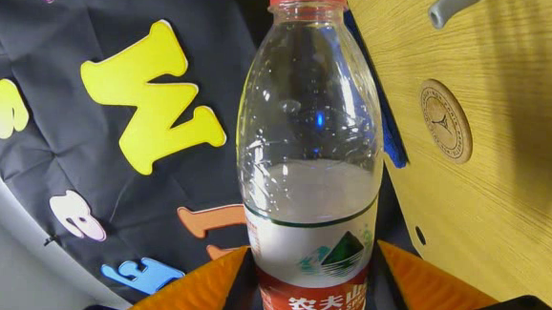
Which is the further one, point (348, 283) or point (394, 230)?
point (394, 230)

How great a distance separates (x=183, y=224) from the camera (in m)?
0.817

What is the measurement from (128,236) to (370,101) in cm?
98.3

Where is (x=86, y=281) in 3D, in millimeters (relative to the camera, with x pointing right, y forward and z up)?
(-880, 1084, -679)

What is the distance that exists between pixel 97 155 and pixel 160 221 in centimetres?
27.4

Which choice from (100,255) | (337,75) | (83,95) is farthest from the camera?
(100,255)

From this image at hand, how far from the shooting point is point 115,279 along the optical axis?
3.290 feet

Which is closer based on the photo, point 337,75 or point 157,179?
point 337,75

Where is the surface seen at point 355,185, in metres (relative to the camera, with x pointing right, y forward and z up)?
(0.026, 0.100, -0.012)

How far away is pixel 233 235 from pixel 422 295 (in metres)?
0.764

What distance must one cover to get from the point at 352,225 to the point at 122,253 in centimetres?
105.7

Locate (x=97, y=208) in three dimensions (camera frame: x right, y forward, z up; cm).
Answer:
(-56.7, 84.0, -20.6)

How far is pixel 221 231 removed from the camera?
31.86 inches

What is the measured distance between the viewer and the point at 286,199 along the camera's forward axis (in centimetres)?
10.1

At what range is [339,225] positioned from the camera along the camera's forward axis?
101mm

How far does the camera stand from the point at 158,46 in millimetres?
595

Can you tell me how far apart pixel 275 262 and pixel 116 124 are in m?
0.721

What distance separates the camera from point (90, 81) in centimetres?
64.2

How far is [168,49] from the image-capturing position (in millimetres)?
596

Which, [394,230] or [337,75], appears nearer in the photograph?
[337,75]

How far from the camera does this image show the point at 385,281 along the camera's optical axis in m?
0.105

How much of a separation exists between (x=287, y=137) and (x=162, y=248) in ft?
3.032

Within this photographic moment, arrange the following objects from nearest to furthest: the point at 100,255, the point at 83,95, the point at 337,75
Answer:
the point at 337,75
the point at 83,95
the point at 100,255
